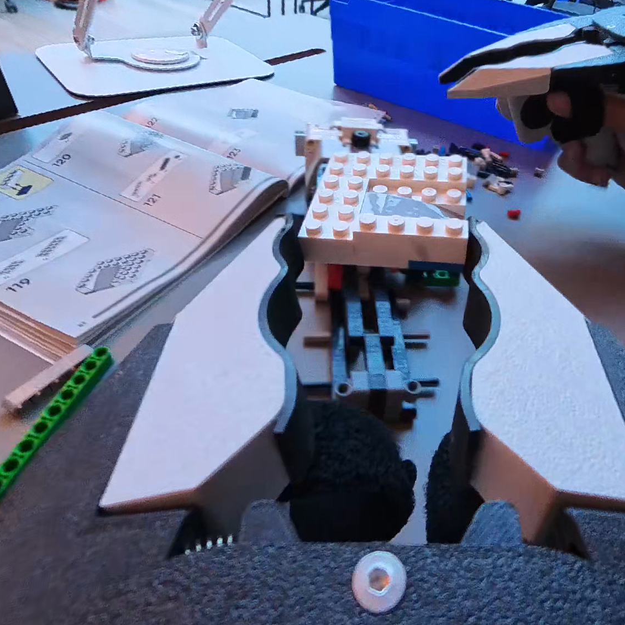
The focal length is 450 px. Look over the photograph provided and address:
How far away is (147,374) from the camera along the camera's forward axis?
0.290 ft

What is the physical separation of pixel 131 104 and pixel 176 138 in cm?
10.1

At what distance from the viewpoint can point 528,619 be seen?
47 mm

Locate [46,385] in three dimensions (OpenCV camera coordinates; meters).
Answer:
(-0.114, 0.031, 0.226)

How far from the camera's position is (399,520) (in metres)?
0.10

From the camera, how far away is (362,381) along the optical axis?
20.5cm

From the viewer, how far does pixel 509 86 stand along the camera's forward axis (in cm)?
25.2

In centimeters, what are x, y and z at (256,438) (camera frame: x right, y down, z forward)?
(-0.8, 1.9, 7.4)

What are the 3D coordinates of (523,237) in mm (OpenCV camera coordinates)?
(169, -60, 326)

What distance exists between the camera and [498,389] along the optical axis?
0.247 feet

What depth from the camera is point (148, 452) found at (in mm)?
75

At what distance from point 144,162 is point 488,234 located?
0.29 metres

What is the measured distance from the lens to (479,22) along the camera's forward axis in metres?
0.55

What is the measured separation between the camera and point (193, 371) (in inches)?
3.43
